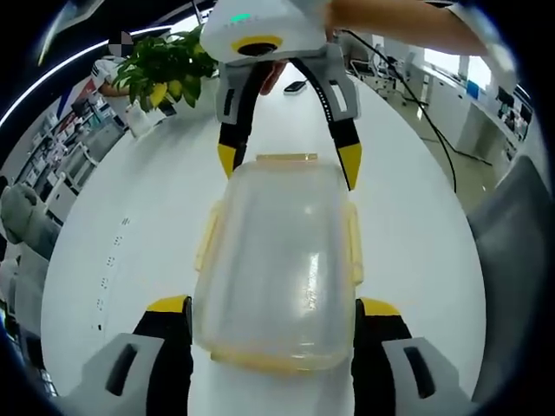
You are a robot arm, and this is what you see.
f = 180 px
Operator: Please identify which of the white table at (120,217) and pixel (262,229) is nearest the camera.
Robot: Pretty sure it's pixel (262,229).
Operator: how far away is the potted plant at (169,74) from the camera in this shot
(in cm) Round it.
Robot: About 27 cm.
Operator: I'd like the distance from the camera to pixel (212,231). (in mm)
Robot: Close to 152 mm.
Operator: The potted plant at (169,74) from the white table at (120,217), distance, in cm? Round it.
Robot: Looks like 33 cm.
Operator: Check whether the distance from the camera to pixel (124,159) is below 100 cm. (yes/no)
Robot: yes
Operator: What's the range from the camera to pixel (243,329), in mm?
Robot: 112 mm from the camera.
